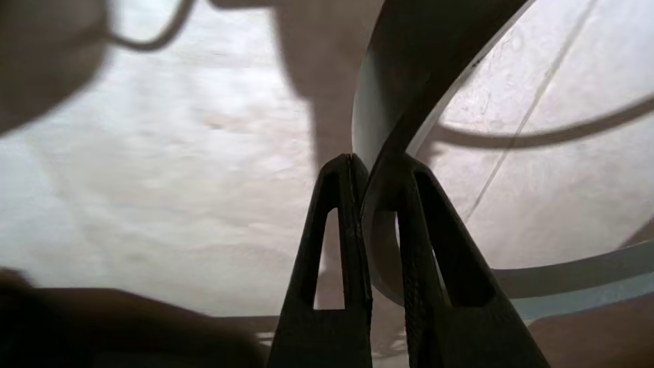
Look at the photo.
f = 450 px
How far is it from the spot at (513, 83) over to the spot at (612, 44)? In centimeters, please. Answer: Around 5.3 cm, point to point.
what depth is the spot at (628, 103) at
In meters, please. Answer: About 0.270 m from the camera.
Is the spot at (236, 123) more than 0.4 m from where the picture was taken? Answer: No
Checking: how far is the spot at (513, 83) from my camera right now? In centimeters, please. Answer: About 25.2 cm from the camera.
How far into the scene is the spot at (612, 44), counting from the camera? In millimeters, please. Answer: About 233 mm.
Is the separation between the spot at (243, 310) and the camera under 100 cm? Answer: Yes
